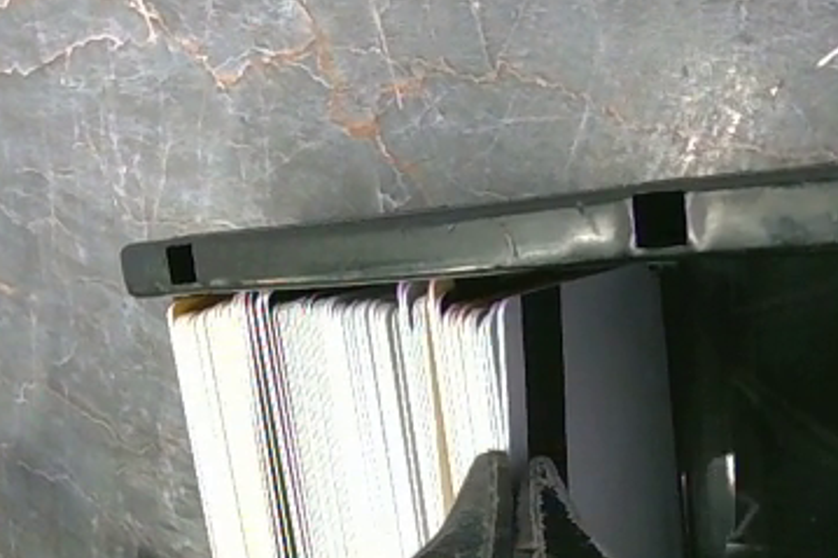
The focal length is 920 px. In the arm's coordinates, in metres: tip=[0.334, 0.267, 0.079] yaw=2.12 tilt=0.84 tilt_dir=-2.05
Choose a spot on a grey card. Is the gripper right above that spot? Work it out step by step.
Grey card: pixel (612, 423)
Going straight down, the gripper lands at: (580, 438)
Gap right in the image ≈ 0.003 m
Gap up in the image ≈ 0.002 m
Image right, in the arm's axes = (cos(yaw), sin(yaw)) = (cos(2.12), sin(2.12)) = (-0.522, 0.853)
Image up, in the arm's axes = (-sin(yaw), cos(yaw)) = (-0.853, -0.522)
Move = gap right × image right + gap up × image up = 0.003 × (-0.522, 0.853) + 0.002 × (-0.853, -0.522) = (-0.003, 0.002) m
New position = tip + move = (0.334, 0.267) + (-0.003, 0.002) = (0.331, 0.269) m
Length of the move = √((-0.003)² + 0.002²) = 0.004 m
Lined up (within 0.02 m)? 0.004 < 0.02, so yes
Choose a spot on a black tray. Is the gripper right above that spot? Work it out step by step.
Black tray: pixel (554, 234)
Going straight down, the gripper lands at: (580, 438)
Gap right in the image ≈ 0.014 m, ignoring height (the point only appears left of the landing spot because of the viewpoint)
Gap up in the image ≈ 0.040 m
Image right, in the arm's axes = (cos(yaw), sin(yaw)) = (cos(2.12), sin(2.12)) = (-0.522, 0.853)
Image up, in the arm's axes = (-sin(yaw), cos(yaw)) = (-0.853, -0.522)
Move = gap right × image right + gap up × image up = 0.014 × (-0.522, 0.853) + 0.040 × (-0.853, -0.522) = (-0.041, -0.009) m
New position = tip + move = (0.334, 0.267) + (-0.041, -0.009) = (0.293, 0.258) m
Length of the move = √((-0.041)² + (-0.009)²) = 0.042 m
Lined up (within 0.02 m)? 0.042 ≥ 0.02, so no
